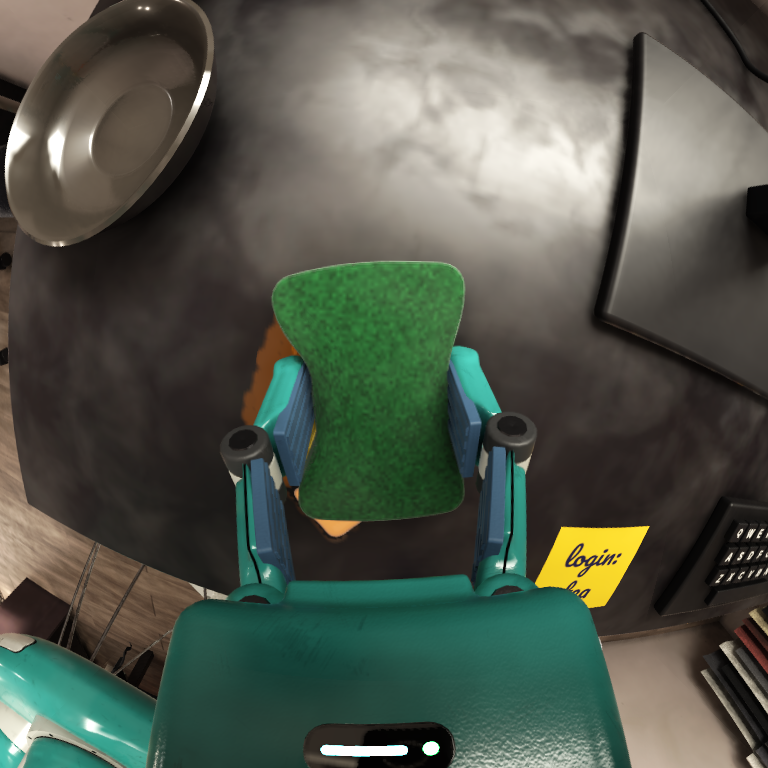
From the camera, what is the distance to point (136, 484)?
17.5 cm

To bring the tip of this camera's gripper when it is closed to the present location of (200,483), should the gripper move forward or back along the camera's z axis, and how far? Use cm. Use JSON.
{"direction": "forward", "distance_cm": 3.7}

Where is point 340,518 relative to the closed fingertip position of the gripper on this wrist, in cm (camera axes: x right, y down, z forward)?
(-1.5, 4.7, 0.4)

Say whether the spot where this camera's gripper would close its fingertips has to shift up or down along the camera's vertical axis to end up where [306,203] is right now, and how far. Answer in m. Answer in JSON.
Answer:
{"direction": "up", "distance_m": 0.079}

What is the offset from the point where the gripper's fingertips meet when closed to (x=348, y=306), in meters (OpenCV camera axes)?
(-0.009, -0.030, -0.016)

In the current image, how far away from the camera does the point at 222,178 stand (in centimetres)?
13.7

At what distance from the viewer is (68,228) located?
0.369 ft

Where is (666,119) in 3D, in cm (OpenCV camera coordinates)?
(13.7, -12.9, 11.5)

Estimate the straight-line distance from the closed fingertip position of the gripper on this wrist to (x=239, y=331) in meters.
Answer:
0.07

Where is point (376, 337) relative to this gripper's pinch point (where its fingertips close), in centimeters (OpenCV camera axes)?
(0.0, -2.0, -1.3)

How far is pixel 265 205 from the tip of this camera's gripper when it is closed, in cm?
9.2

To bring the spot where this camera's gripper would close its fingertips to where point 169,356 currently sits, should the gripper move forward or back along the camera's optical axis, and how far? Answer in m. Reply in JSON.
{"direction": "forward", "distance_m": 0.021}

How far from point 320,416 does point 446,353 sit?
4.9cm

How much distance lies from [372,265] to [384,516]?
0.303ft

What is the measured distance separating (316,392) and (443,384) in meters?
0.04

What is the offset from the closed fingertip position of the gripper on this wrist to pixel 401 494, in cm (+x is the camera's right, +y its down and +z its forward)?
(0.9, 3.7, 0.2)

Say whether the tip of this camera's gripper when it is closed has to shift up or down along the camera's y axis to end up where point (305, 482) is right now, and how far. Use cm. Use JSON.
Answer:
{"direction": "down", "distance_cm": 3.2}

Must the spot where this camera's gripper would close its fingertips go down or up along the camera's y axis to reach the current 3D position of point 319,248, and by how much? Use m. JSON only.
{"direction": "up", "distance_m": 0.060}

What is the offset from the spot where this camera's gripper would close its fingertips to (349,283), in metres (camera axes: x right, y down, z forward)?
(-0.009, -0.037, -0.018)

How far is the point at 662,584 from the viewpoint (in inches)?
7.92
